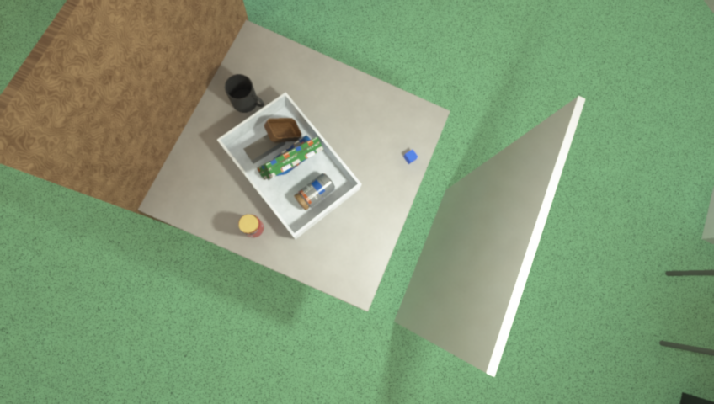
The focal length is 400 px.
More than 8 ft between the camera and the spot at column 335, row 207? (Y/N)
N
What's nearer the camera in this picture, the spot at column 142, row 344 or the jar at column 315, row 191? Reply in plain English.
Of the spot at column 142, row 344 and the jar at column 315, row 191, the lower depth value goes to the jar at column 315, row 191.
Tell me: the box at column 290, row 158 or the mug at column 241, row 90, which is nearer the camera? Reply in plain English.
Comparing the box at column 290, row 158 with the mug at column 241, row 90, the nearer to the camera is the box.
distance camera the spot at column 191, row 161
Reply in plain English.
Looking through the camera, the spot at column 191, row 161 is about 4.2 ft away.
Distance of the spot at column 351, row 110 from camera < 3 ft? (Y/N)
N
